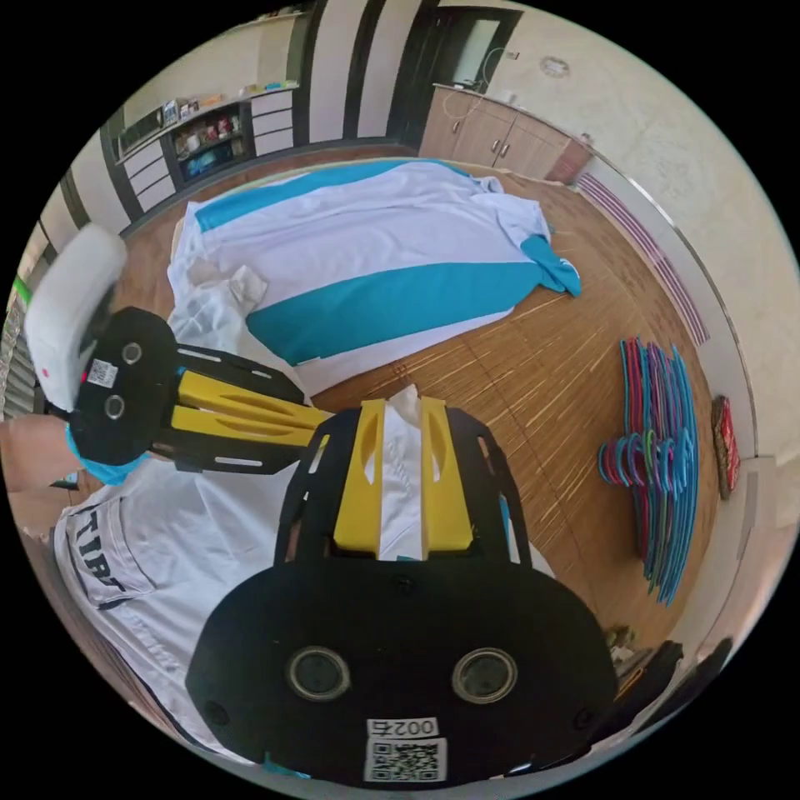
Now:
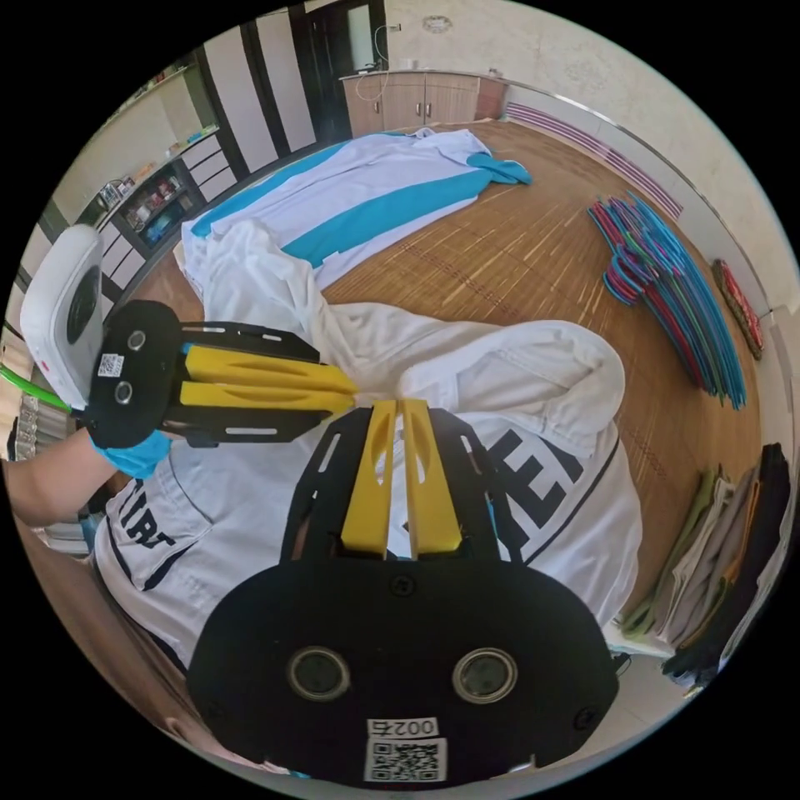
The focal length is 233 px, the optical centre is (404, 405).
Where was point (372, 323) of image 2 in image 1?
hidden
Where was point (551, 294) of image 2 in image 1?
[534, 478]
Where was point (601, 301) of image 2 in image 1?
[582, 484]
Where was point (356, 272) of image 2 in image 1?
[331, 394]
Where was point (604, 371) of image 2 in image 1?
hidden
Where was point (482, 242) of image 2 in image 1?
[490, 390]
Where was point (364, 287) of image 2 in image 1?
hidden
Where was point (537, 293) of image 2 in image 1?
[518, 477]
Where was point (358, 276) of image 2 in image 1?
[332, 402]
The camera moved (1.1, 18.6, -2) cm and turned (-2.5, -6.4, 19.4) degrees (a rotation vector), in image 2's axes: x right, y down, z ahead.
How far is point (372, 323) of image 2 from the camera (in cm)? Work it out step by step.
In image 1: hidden, so can't triangulate
Depth by eye ≈ 26.1 cm
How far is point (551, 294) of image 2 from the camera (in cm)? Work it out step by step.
In image 1: (534, 478)
Lens distortion: too large to triangulate
Depth by eye ≈ 28.8 cm
